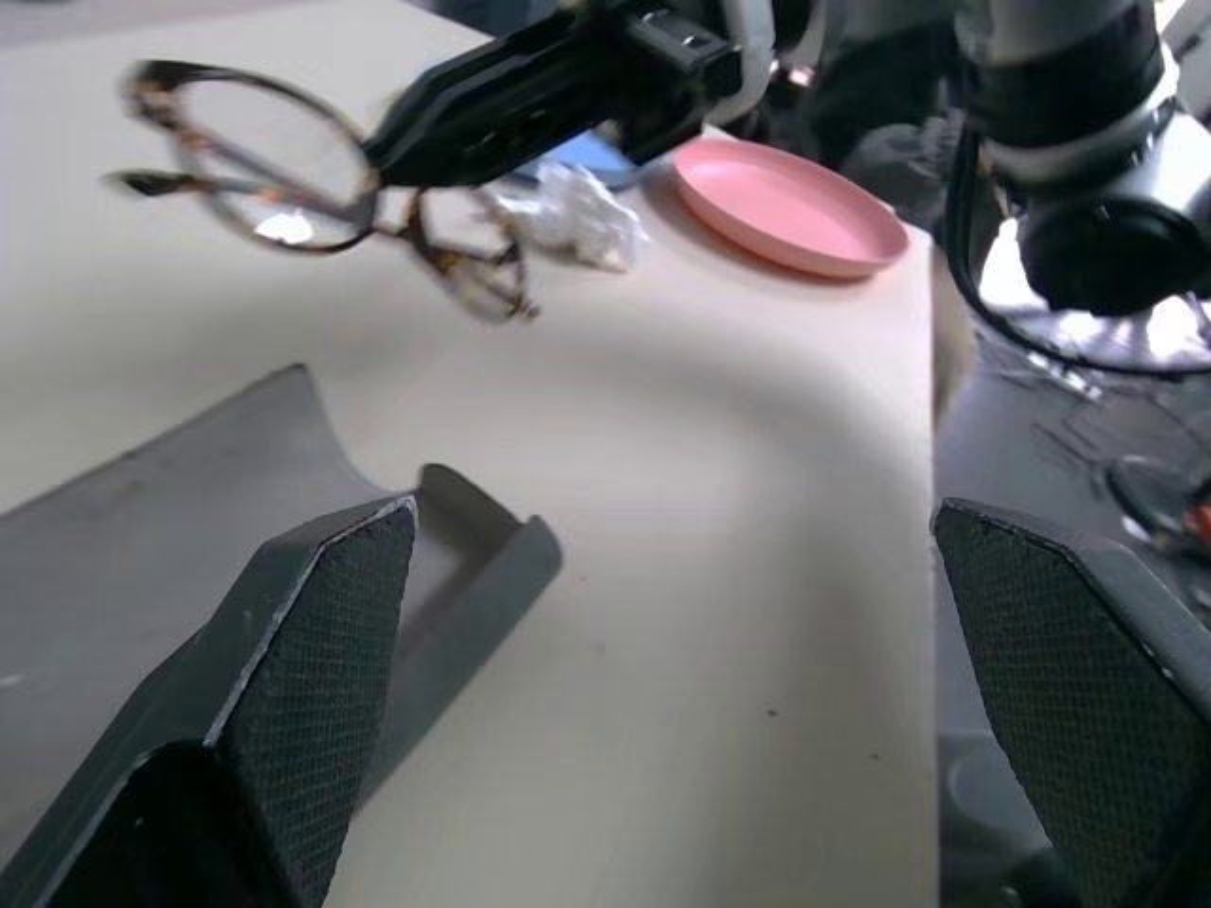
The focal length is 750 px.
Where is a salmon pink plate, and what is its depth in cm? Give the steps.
Location: (776, 203)
Edges: (675, 164), (899, 254)
Size in the image = √((899 − 675)² + (254 − 164)²) = 241 px
Actual size ≈ 19.1 cm
Distance = focal length × actual size / size in the image = 750 × 19.1 / 241 = 59.4 cm
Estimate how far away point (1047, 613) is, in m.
0.076
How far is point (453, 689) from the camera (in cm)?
21.7
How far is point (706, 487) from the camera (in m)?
0.323
